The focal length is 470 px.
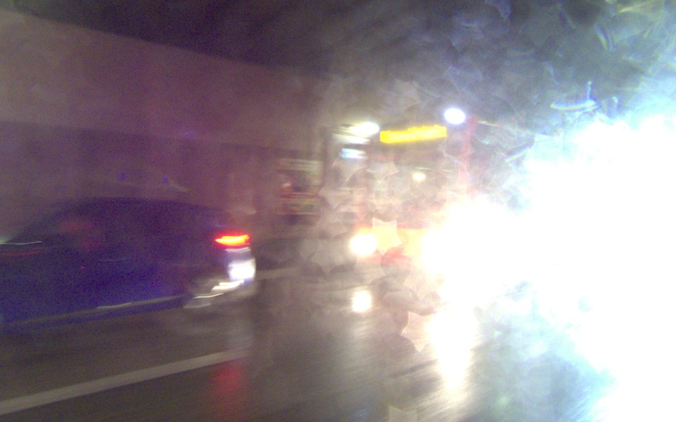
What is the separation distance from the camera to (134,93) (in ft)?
33.7

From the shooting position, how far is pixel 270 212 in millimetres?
12641

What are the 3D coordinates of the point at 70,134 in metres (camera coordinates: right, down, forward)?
(-5.47, -1.51, 9.53)

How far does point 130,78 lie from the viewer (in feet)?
33.6

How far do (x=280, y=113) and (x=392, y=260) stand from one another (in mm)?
5983

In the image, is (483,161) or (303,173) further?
(303,173)

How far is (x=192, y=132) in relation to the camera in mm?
11156

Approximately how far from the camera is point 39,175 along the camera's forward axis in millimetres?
9257

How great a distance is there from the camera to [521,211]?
8757 millimetres

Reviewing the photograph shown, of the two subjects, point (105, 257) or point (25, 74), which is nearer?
point (105, 257)

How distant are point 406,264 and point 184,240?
4.17 metres

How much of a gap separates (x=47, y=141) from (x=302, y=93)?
6364mm

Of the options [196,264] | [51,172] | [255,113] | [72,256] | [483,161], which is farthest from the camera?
[255,113]

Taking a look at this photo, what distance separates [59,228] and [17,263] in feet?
1.59

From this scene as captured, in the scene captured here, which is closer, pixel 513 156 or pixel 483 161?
pixel 483 161

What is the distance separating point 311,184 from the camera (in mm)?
13338

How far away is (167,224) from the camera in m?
5.49

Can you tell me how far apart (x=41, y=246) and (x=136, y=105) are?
6483 mm

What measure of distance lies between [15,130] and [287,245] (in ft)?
20.3

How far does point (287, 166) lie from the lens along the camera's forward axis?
42.2 feet

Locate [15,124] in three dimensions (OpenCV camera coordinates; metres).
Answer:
(-6.20, -1.60, 8.94)

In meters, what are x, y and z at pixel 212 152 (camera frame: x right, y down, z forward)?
(-3.08, -1.38, 11.53)

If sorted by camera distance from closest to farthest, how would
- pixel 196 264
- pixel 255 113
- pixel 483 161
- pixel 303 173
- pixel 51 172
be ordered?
pixel 196 264 → pixel 483 161 → pixel 51 172 → pixel 255 113 → pixel 303 173
